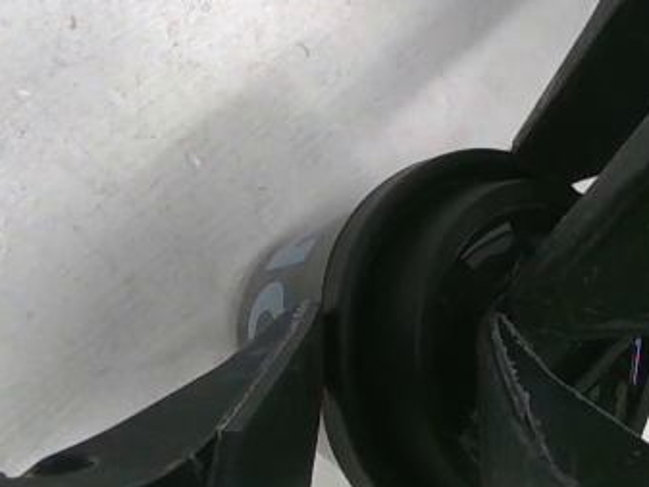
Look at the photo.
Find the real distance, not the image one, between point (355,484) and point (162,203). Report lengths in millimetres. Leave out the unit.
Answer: 118
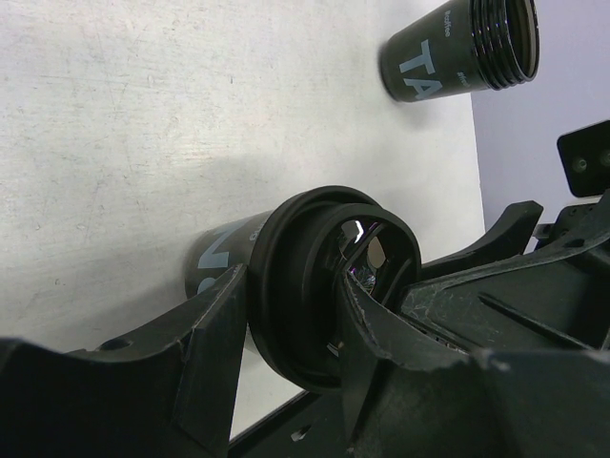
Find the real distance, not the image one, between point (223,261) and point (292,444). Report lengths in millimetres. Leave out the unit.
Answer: 173
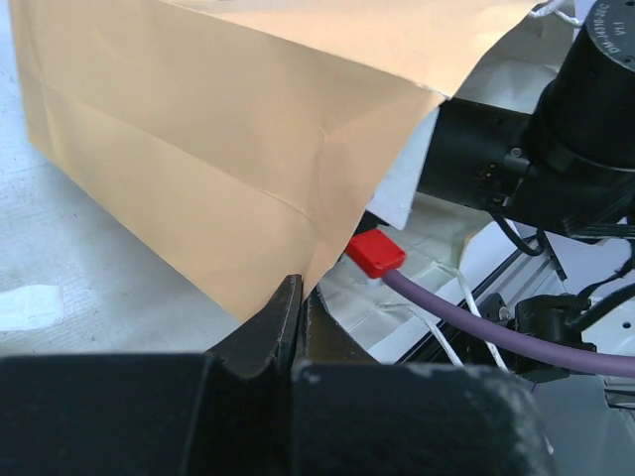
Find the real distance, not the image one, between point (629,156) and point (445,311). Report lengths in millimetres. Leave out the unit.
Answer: 95
